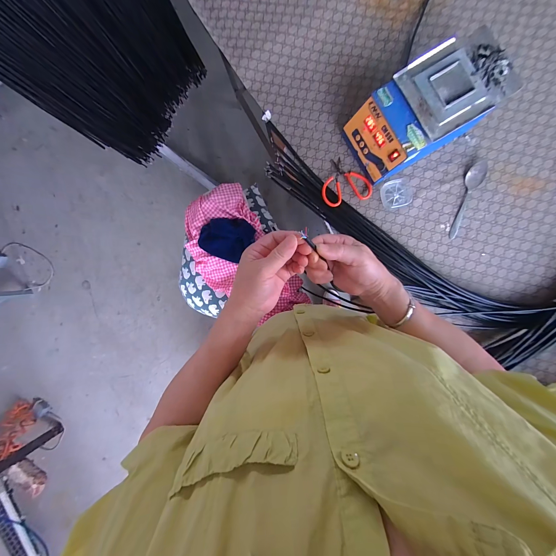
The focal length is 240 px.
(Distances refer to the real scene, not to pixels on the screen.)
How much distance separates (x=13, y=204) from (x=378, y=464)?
6.468 ft

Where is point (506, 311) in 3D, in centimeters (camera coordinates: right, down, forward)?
(44.9, 6.6, 47.1)

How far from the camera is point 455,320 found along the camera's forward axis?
505 mm

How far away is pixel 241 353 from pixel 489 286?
51.7 centimetres

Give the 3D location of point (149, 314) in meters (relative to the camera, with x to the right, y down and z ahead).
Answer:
(-0.661, 0.187, 1.233)

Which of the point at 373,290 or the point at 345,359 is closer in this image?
the point at 345,359

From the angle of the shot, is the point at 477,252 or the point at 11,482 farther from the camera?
the point at 11,482

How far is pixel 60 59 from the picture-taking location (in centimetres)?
55.0

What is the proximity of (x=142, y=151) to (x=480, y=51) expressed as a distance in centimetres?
93.1

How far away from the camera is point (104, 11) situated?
54.1 cm

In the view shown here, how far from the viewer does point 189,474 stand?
0.167 m

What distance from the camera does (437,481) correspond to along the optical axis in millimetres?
151

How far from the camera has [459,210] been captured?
1.619 ft

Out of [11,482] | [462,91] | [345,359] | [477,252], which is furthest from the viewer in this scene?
[11,482]

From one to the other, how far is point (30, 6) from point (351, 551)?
926 mm

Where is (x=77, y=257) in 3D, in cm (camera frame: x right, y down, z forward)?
(-105.1, -10.9, 125.6)

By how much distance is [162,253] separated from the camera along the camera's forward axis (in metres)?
1.234

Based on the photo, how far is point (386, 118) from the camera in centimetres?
43.3

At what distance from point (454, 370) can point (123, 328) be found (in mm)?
1385

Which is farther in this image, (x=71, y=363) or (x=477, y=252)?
(x=71, y=363)

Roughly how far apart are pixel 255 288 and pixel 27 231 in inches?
67.44

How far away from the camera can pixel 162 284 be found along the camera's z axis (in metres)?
1.236

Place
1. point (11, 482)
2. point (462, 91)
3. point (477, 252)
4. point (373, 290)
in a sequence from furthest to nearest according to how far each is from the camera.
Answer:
point (11, 482) → point (477, 252) → point (462, 91) → point (373, 290)
